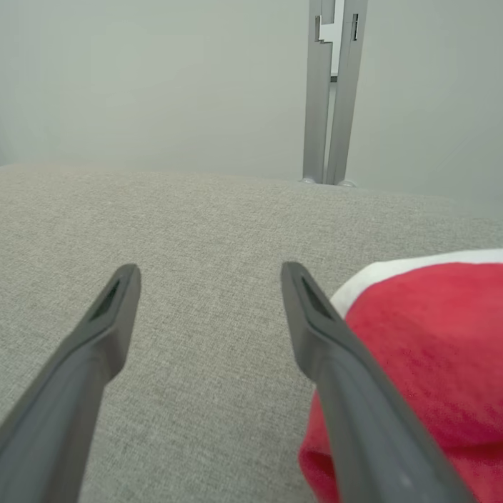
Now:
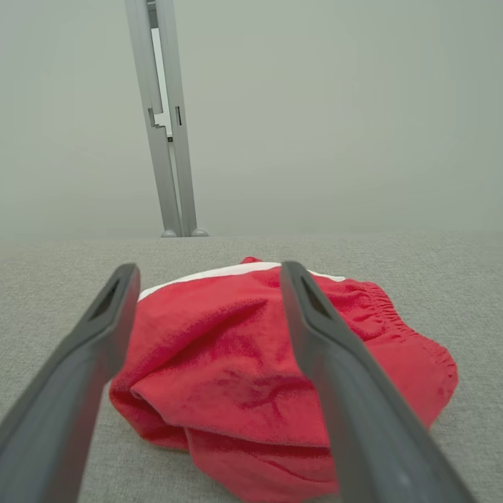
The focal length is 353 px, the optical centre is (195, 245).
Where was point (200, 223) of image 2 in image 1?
[352, 175]
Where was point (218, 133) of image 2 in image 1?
[408, 54]
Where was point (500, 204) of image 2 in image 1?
out of view
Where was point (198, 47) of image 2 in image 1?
out of view
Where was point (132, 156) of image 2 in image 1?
[283, 80]
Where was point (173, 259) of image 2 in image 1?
[347, 213]
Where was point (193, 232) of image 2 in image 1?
[338, 180]
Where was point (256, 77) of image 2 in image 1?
out of view
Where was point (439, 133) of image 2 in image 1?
out of view
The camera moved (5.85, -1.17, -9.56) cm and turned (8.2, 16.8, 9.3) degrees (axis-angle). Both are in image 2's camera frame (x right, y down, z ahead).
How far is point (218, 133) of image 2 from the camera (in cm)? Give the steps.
Match in image 1: (408, 54)
Lens distortion: too large to triangulate
Depth by eye ≈ 68.1 cm
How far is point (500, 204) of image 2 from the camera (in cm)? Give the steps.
Match in image 1: out of view, so can't triangulate
Depth by eye ≈ 65.6 cm
